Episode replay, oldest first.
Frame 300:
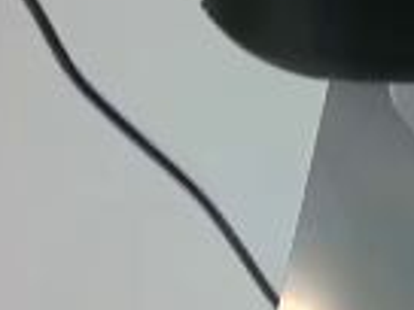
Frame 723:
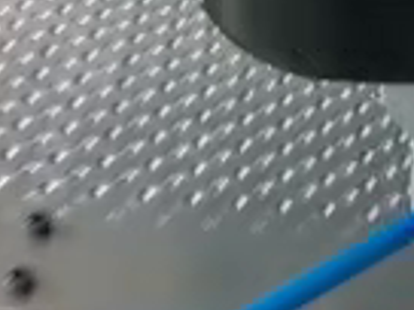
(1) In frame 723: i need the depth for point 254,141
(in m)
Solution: 0.448 m
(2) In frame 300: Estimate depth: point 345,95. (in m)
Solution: 0.348 m
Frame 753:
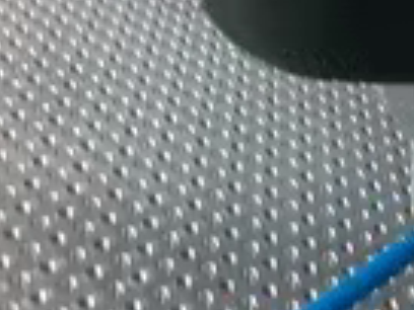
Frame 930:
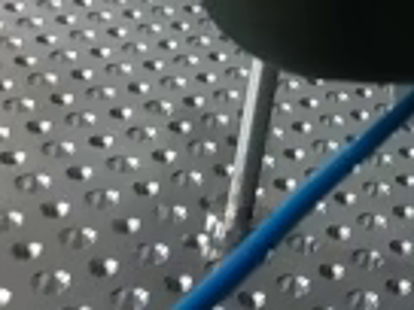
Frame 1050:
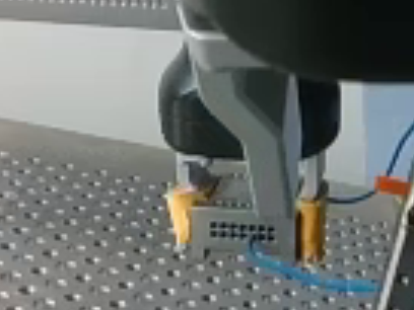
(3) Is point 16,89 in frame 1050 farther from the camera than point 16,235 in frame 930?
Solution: yes
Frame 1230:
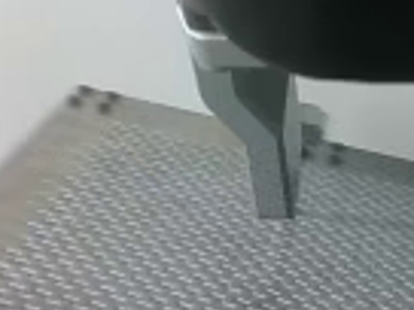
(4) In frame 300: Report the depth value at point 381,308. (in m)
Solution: 0.313 m
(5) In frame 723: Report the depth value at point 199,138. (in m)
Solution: 0.449 m
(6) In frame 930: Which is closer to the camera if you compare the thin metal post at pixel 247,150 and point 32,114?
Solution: the thin metal post at pixel 247,150
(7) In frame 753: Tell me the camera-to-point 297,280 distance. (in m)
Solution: 0.454 m
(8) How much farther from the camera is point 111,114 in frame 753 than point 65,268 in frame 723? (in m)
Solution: 0.174 m
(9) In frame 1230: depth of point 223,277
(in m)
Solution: 0.758 m
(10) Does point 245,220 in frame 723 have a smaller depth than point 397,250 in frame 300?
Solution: no
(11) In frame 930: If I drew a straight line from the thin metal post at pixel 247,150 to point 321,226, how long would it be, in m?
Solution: 0.041 m
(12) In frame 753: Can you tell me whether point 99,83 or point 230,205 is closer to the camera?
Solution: point 230,205
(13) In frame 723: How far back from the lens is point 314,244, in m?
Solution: 0.397 m
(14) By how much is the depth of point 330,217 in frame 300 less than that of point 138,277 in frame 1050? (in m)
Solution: 0.141 m
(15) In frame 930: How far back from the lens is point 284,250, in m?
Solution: 0.271 m
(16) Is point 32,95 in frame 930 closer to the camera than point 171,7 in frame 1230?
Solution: yes
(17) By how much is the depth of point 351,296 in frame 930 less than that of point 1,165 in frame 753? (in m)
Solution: 0.242 m
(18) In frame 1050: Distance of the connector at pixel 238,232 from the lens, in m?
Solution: 0.391 m
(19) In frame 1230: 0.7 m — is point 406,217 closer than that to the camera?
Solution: no
